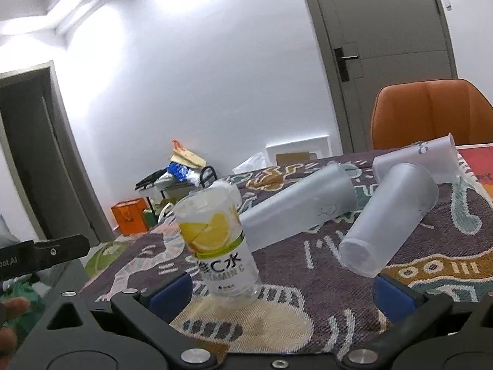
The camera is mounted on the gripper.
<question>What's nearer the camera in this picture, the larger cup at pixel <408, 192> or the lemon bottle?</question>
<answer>the lemon bottle</answer>
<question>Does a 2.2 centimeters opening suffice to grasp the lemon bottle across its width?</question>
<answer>no</answer>
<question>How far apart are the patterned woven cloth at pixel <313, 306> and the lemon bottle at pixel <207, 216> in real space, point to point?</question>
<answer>14.1 centimeters</answer>
